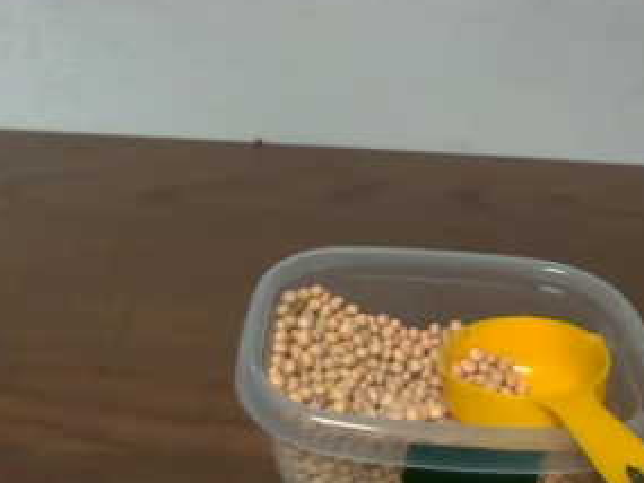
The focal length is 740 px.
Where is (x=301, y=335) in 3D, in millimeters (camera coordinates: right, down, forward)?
(-8, 38, 297)

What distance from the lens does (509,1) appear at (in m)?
0.559

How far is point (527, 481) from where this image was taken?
24.6 centimetres

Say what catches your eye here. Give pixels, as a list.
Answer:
- yellow scoop [557,391]
- clear container [353,470]

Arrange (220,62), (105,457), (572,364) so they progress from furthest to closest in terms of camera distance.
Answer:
(220,62) → (105,457) → (572,364)

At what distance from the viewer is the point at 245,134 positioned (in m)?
0.616

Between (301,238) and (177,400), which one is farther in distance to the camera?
(301,238)

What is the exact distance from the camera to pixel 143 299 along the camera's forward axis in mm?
419

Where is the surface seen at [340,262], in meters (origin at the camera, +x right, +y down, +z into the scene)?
(0.008, 0.010, 0.324)

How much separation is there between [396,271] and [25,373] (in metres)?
0.188

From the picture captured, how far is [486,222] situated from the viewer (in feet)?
1.694

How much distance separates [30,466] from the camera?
310 mm

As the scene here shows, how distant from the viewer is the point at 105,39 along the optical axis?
0.579 metres

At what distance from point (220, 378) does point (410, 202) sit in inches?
9.12

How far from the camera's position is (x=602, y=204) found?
552 mm

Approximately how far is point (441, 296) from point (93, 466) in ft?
0.552

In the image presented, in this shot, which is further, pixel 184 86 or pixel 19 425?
pixel 184 86

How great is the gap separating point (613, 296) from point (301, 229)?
0.775ft
